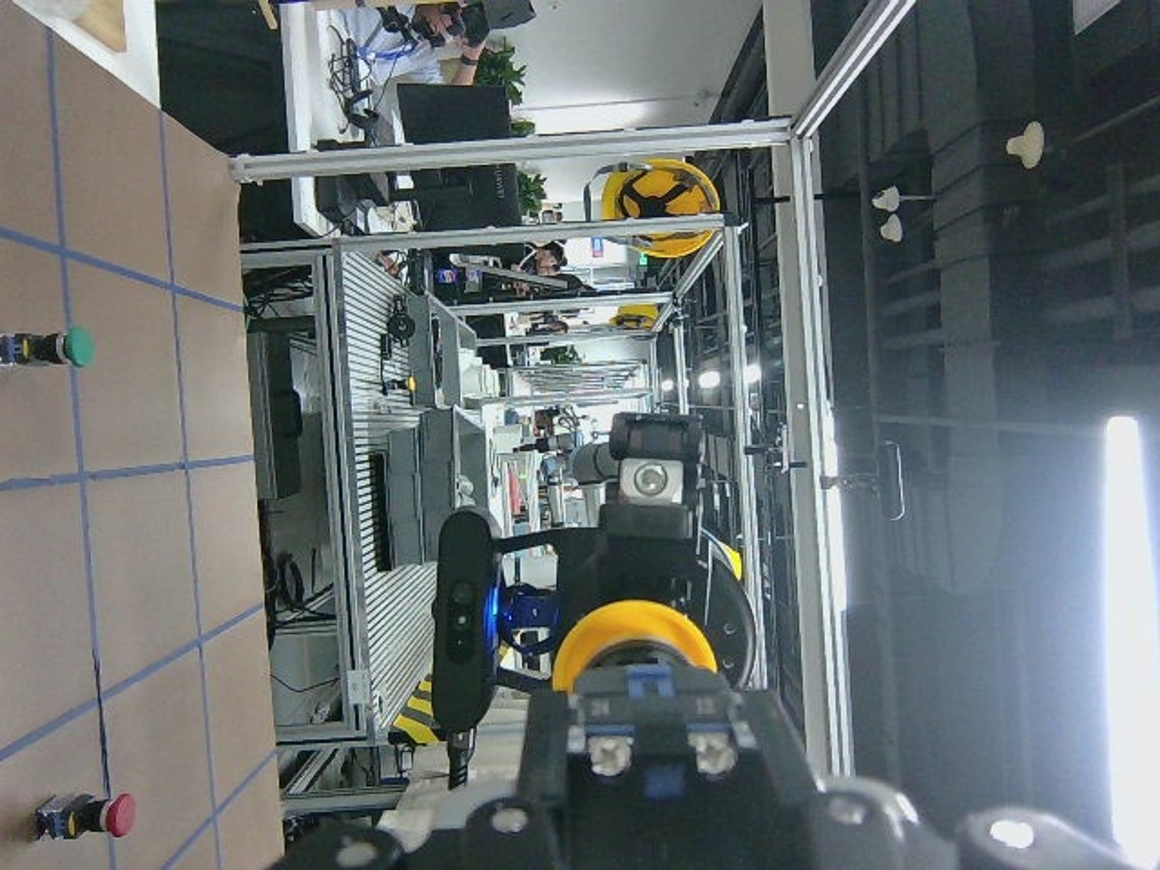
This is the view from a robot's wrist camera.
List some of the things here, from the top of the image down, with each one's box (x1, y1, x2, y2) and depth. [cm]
green push button: [63, 326, 94, 368], 79.3 cm
red push button: [102, 794, 136, 837], 79.5 cm

